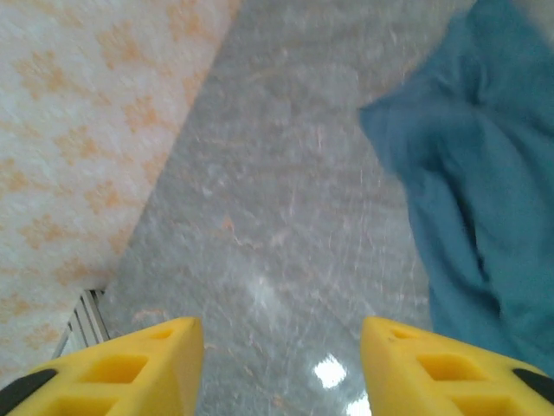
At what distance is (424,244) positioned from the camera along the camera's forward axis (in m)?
0.228

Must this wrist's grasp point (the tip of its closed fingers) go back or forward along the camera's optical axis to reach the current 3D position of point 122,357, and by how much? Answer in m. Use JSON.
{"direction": "back", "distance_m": 0.023}

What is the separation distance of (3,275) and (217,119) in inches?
15.11

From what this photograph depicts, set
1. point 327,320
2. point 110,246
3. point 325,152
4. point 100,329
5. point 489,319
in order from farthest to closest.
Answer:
point 110,246
point 100,329
point 325,152
point 327,320
point 489,319

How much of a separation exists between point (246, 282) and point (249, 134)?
0.525ft

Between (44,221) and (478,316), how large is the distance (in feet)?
1.748

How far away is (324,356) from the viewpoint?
276mm

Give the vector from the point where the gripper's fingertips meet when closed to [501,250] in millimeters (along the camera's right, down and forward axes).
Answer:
(125, -10, 97)

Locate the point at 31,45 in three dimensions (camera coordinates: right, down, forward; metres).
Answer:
(-0.275, -0.176, 0.371)

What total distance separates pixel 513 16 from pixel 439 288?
18.9 cm

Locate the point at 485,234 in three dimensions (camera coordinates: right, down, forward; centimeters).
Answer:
(12.2, 1.7, 19.9)

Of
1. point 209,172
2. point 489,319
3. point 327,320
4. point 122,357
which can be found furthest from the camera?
point 209,172

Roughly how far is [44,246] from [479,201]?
21.89 inches

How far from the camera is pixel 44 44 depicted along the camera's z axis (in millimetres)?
377

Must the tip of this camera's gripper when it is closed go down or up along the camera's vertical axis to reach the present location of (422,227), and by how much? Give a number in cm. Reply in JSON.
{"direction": "up", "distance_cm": 2.0}

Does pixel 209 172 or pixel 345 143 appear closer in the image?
pixel 345 143

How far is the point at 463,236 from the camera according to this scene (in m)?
0.211

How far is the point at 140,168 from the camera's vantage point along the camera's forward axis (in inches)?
20.68

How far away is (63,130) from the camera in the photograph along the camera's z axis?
1.419 ft

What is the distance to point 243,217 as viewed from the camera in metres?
0.362

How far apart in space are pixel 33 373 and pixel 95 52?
1.471 ft

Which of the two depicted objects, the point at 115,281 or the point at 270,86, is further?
the point at 115,281

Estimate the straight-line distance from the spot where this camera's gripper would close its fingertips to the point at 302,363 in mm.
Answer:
219

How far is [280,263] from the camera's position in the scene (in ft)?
1.049

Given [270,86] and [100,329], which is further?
[100,329]

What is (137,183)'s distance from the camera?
1.753 ft

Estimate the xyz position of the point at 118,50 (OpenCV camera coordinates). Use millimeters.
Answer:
(-205, -195, 424)
